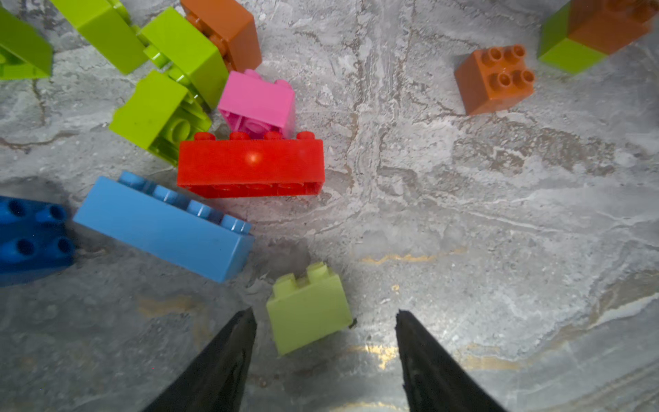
fingertip closer (the blue brick located at (131, 209) or the orange brick located at (495, 79))	The blue brick
fingertip plane to the pink brick located at (257, 103)	52 millimetres
L/R of the pink brick located at (257, 103) w.r.t. gripper	Left
